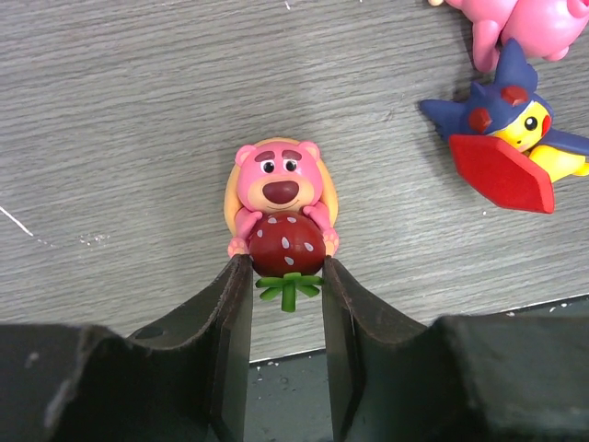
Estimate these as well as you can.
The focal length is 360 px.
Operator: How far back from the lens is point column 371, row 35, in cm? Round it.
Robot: 17 centimetres
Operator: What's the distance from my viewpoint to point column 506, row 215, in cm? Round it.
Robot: 19 centimetres
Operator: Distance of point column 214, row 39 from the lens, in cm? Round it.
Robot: 17 centimetres
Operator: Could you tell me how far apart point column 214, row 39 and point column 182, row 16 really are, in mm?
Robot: 18 millimetres
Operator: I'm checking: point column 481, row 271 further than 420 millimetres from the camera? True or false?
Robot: False
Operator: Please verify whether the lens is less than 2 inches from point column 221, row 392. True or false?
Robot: False
